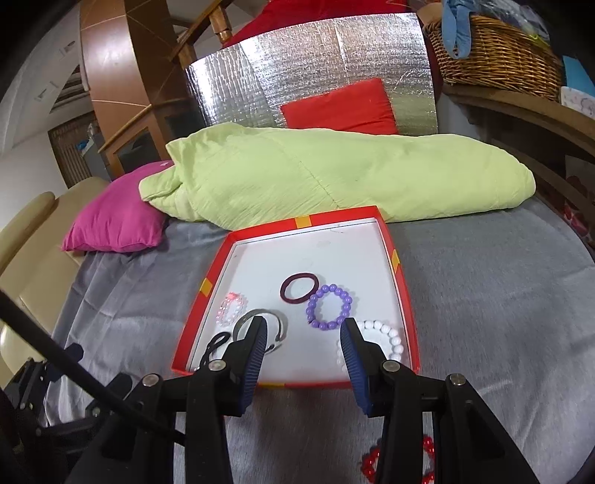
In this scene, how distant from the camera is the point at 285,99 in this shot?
75.7 centimetres

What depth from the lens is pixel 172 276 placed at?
0.420 meters

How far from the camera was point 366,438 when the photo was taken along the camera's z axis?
0.146 meters

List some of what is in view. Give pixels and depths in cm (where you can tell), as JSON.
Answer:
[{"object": "red box", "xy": [334, 219], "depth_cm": 37.0}, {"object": "red bead bracelet", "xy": [371, 461]}]

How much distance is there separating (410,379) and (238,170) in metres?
0.407

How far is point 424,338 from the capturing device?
0.200 m

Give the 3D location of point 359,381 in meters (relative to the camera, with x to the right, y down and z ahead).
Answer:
(0.023, 0.047, 0.079)

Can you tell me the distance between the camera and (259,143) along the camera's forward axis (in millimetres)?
390

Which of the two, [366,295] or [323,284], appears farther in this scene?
[323,284]

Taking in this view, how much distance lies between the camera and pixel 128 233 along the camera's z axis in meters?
0.462

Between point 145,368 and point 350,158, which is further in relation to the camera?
point 350,158

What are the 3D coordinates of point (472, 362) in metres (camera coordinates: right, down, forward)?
(0.169, 0.098, 0.162)

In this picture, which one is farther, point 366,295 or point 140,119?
point 140,119

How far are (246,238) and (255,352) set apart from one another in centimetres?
33.9

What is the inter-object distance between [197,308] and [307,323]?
159mm

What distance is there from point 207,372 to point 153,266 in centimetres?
53.8

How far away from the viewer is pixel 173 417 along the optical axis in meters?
0.060

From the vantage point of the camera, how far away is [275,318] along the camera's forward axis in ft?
0.881
